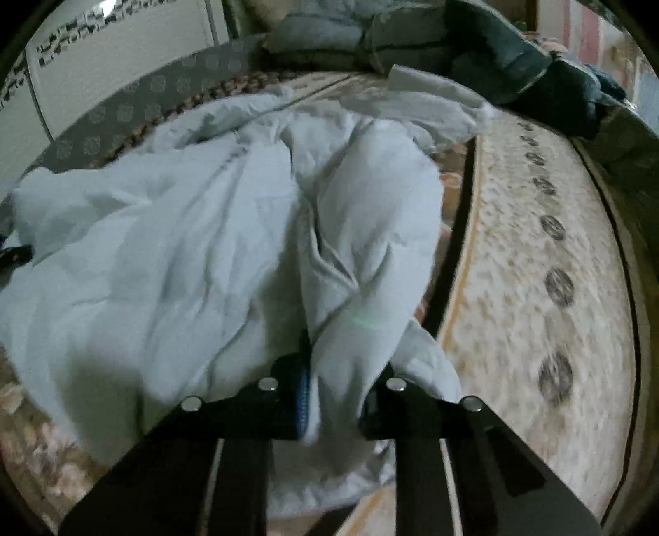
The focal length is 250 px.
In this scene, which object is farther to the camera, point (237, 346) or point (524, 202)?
point (524, 202)

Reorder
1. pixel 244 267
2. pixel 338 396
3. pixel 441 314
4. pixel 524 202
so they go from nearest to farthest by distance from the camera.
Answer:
pixel 338 396 → pixel 244 267 → pixel 441 314 → pixel 524 202

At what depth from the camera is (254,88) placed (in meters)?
0.685

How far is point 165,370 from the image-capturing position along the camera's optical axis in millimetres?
117

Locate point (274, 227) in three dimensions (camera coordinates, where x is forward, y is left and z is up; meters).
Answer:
(0.172, 0.040, 0.028)

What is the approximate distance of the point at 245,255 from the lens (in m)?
0.158

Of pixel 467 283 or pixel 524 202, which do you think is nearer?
pixel 467 283

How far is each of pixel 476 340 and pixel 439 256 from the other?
88 mm

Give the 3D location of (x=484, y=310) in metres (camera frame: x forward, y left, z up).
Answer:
(0.192, -0.135, -0.037)

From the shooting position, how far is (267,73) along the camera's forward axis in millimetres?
848

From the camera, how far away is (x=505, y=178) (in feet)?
0.978

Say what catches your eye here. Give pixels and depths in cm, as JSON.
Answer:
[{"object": "coat", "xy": [172, 255], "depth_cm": 14.9}, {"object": "cream cover", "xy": [535, 255], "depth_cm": 21.8}]

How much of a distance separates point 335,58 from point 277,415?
3.532 ft

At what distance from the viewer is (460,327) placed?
18.7 centimetres

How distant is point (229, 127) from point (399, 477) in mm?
428

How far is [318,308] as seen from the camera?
11.7 centimetres

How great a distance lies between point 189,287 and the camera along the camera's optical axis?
0.468 ft

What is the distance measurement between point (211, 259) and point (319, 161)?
12.0 cm
